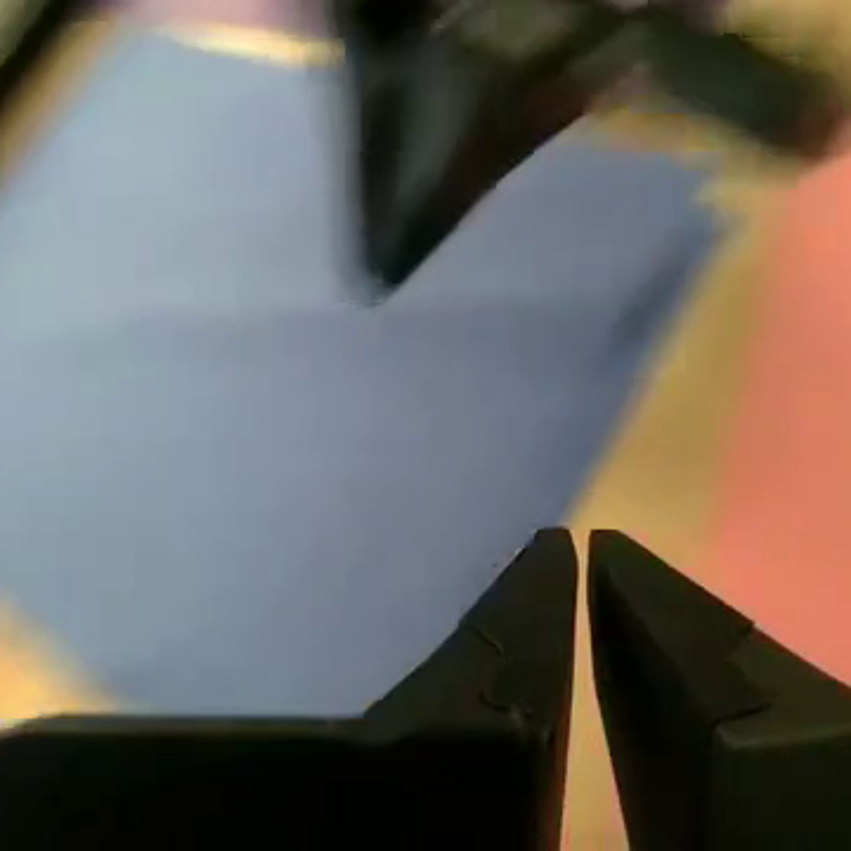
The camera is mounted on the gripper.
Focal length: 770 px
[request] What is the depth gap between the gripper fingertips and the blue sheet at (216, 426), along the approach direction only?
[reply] Depth-wise, along the approach, the blue sheet at (216, 426) lies in front of the fingers by 16.2 centimeters.
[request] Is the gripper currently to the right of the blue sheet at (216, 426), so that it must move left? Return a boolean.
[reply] True
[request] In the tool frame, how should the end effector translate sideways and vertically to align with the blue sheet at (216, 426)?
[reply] To center the blue sheet at (216, 426) on the tool axis, the gripper moves 11.3 centimeters left and 3.6 centimeters down.
